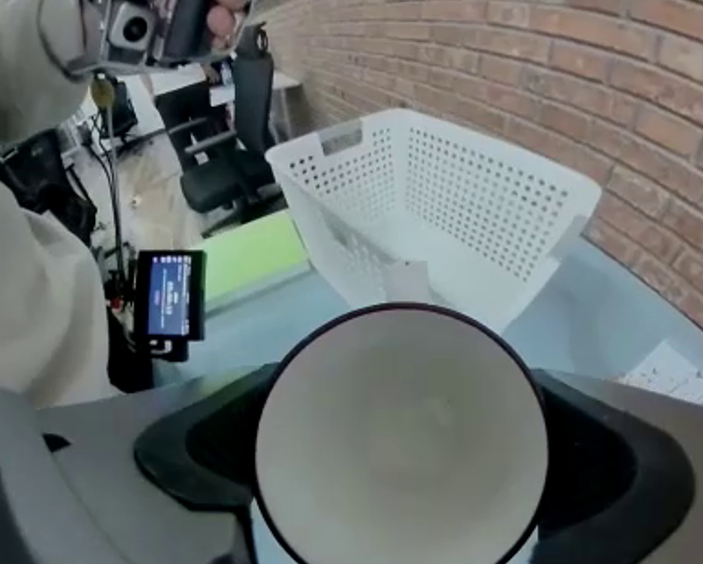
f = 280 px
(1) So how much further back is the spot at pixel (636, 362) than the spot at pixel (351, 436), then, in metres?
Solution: approx. 0.195 metres
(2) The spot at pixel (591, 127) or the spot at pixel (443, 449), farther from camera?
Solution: the spot at pixel (591, 127)
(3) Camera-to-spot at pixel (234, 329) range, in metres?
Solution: approx. 0.442 metres
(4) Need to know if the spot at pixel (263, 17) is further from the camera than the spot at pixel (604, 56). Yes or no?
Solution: yes
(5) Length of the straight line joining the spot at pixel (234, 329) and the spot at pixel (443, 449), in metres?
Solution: approx. 0.412 metres
